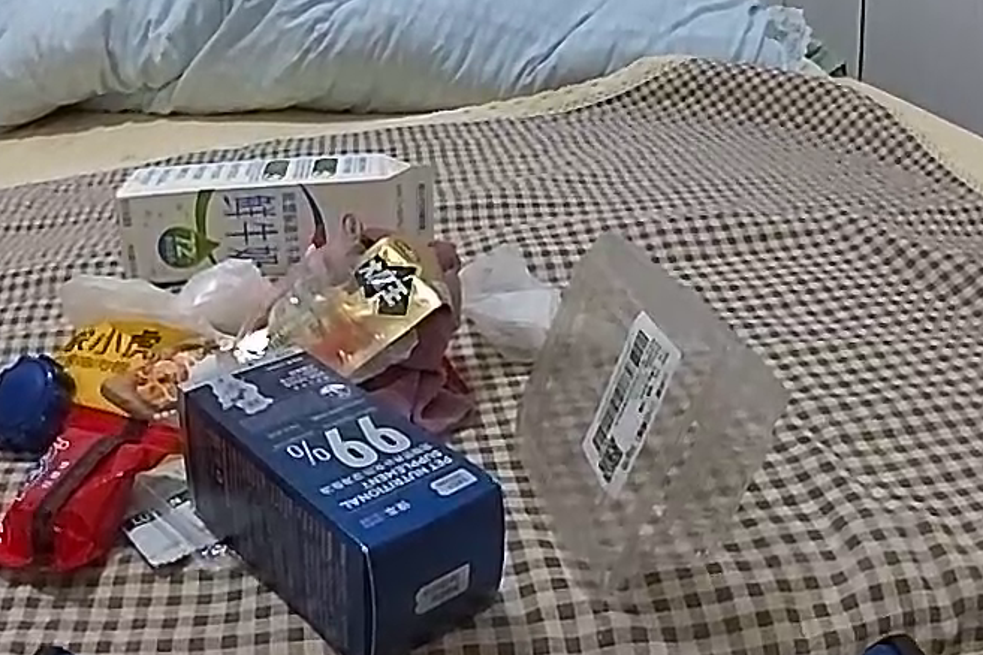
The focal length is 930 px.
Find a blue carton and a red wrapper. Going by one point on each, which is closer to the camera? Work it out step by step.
Blue carton: at (370, 525), depth ~ 31.5 cm
Red wrapper: at (62, 525), depth ~ 37.6 cm
Depths: 31.5 < 37.6
Answer: blue carton
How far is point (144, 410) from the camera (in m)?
0.445
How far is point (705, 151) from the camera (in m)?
0.911
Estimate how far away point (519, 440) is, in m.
0.447
